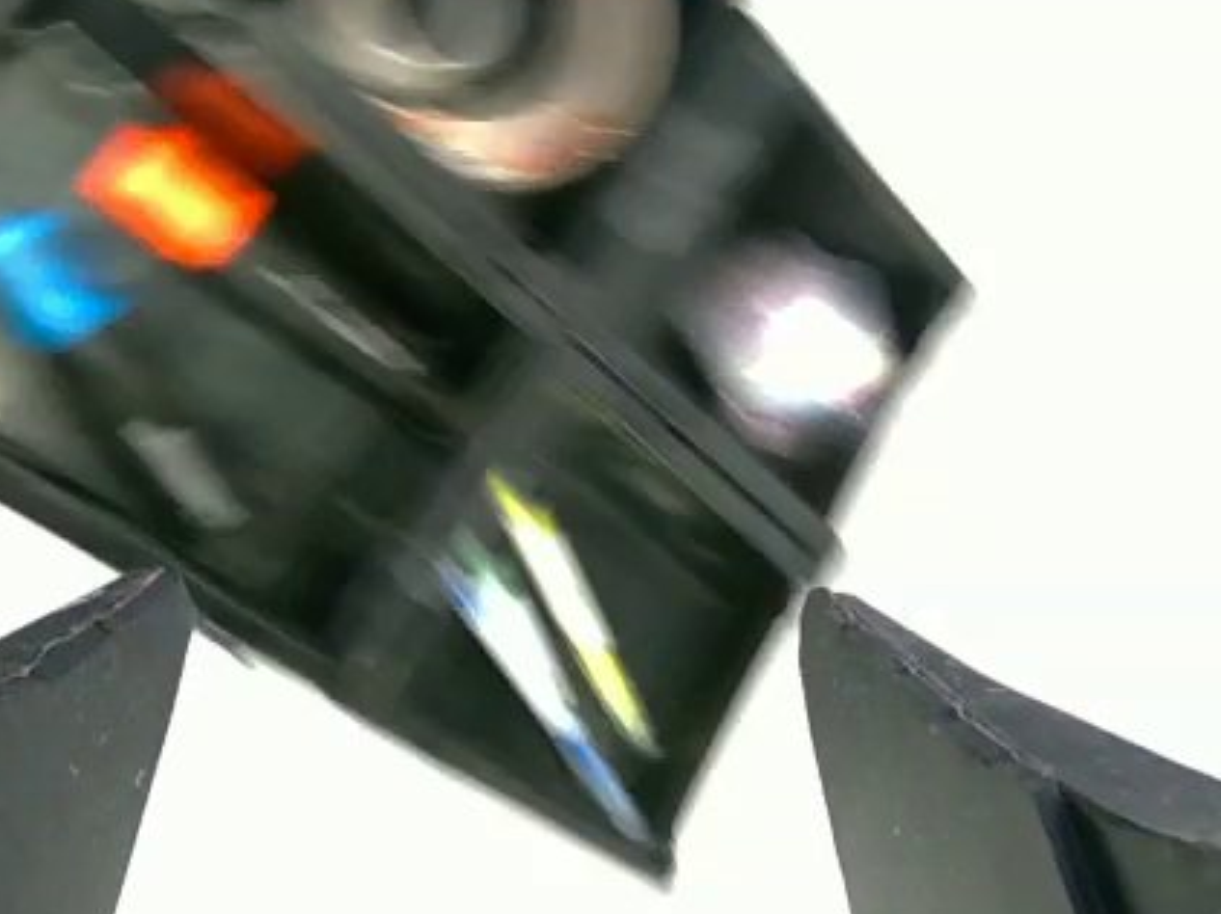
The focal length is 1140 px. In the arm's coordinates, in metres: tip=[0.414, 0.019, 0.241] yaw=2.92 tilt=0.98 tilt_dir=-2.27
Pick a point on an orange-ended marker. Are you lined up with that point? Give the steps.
Orange-ended marker: pixel (189, 206)
Spot straight below the gripper: (83, 496)
Gap right in the picture ~ 0.024 m
Gap up in the picture ~ 0.084 m
Picture right, in the arm's axes = (cos(yaw), sin(yaw)) = (cos(2.92), sin(2.92)) = (-0.976, 0.220)
Picture up, in the arm's axes = (-sin(yaw), cos(yaw)) = (-0.220, -0.976)
Move = gap right * picture right + gap up * picture up = 0.024 * (-0.976, 0.220) + 0.084 * (-0.220, -0.976) = (-0.042, -0.077) m
Target = tip + move = (0.414, 0.019) + (-0.042, -0.077) = (0.372, -0.058) m
Distance to move = sqrt((-0.042)**2 + (-0.077)**2) = 0.088 m
Lined up (within 0.02 m)? 0.088 >= 0.02, so no
